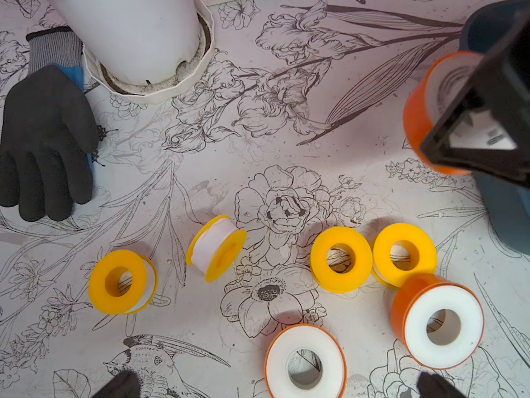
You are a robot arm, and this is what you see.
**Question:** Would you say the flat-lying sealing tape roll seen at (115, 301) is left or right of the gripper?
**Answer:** I'm going with left.

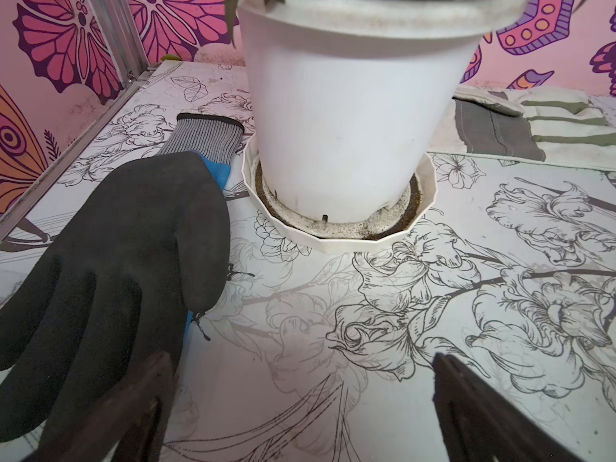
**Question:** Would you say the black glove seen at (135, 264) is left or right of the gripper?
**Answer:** I'm going with left.

